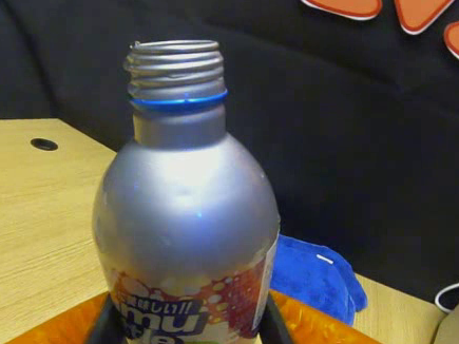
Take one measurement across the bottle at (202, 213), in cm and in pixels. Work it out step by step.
True size ≈ 5.3 cm
Edge pixels: (96, 241), (272, 195)
Apparent size = √((272 − 96)² + (241 − 195)²) = 182 px
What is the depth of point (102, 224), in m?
0.092
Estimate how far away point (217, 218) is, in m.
0.083
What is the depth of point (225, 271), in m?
0.084
